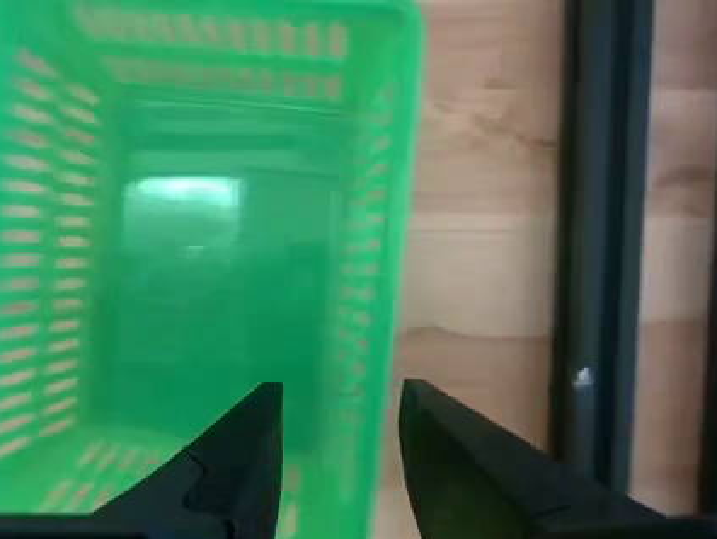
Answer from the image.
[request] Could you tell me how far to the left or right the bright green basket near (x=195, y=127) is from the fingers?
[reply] 4.6 cm left
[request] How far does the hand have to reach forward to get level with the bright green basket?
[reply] ~10.9 cm
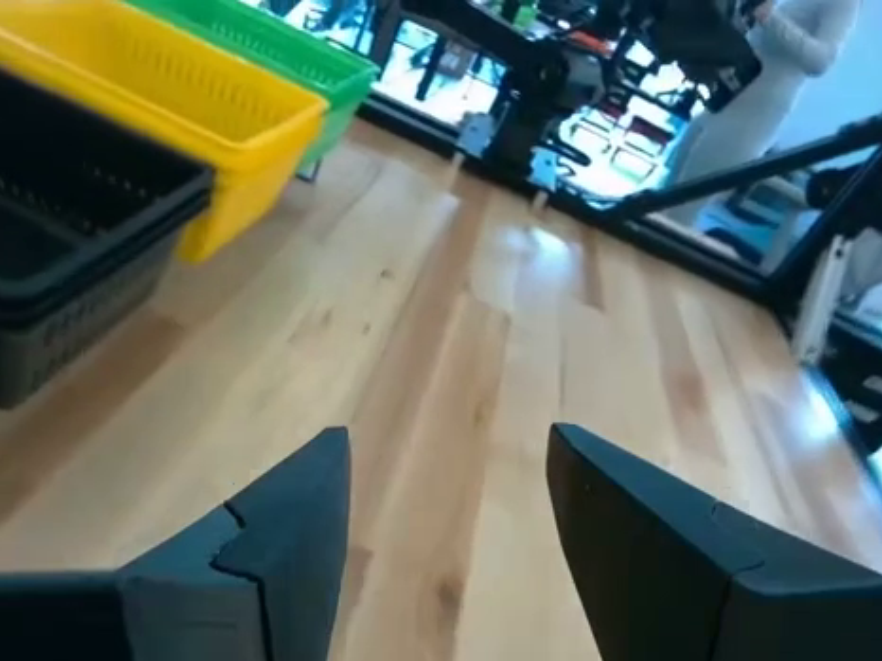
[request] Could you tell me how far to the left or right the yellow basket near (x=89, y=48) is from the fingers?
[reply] 18.2 cm left
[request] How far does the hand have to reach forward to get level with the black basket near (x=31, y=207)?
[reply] ~17.9 cm
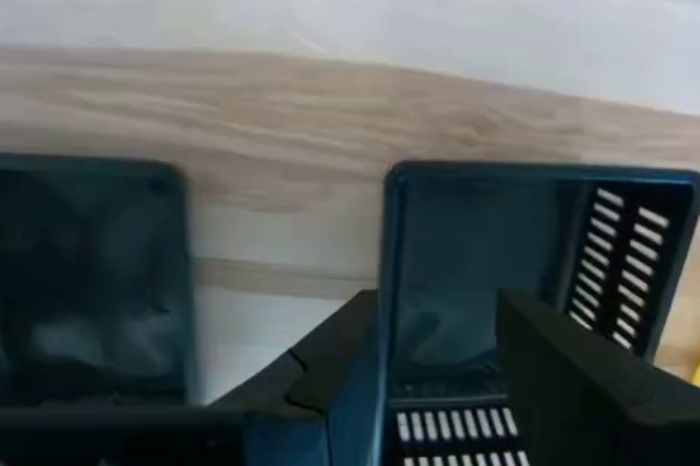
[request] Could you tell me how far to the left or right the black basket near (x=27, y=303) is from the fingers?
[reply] 16.8 cm left
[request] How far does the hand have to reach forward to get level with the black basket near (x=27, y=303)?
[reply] ~8.7 cm
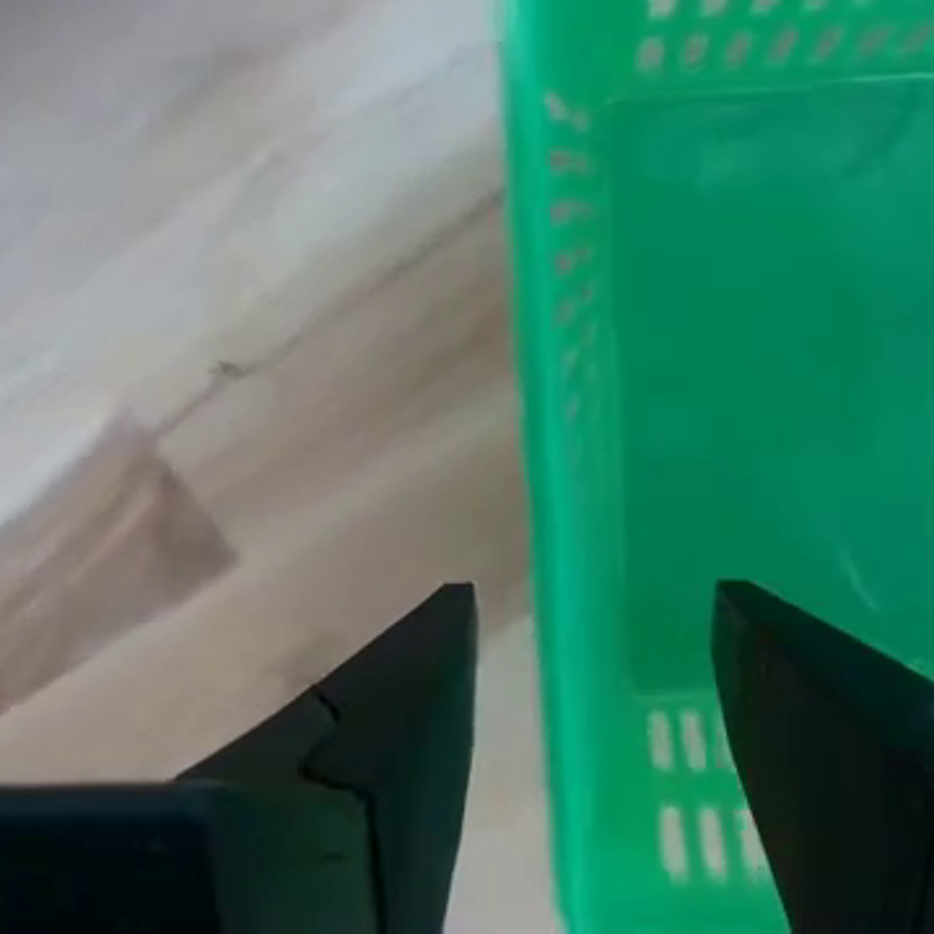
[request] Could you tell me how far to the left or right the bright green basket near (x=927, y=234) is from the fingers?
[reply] 6.7 cm right
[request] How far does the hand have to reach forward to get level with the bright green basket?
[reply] ~6.6 cm
